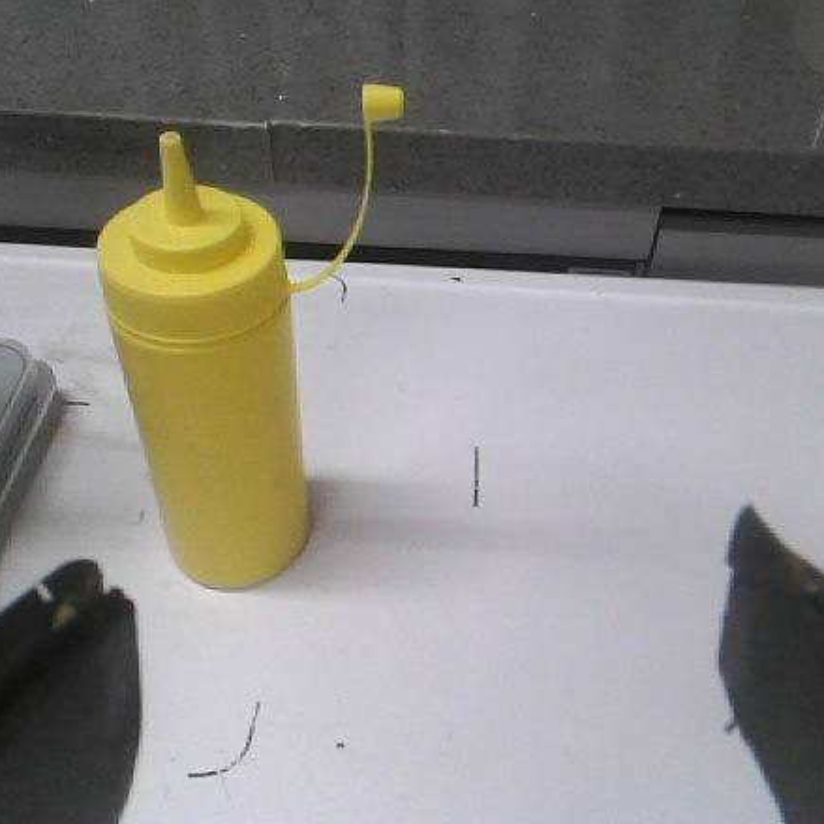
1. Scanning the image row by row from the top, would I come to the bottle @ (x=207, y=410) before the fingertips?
Yes.
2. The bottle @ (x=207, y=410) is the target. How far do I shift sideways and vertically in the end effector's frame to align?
Left: 0.072 meters / down: 0.055 meters.
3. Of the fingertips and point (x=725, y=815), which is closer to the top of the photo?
The fingertips.
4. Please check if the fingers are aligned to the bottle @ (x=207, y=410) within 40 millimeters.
No.
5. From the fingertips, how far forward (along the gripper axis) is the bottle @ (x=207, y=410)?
0.195 meters.
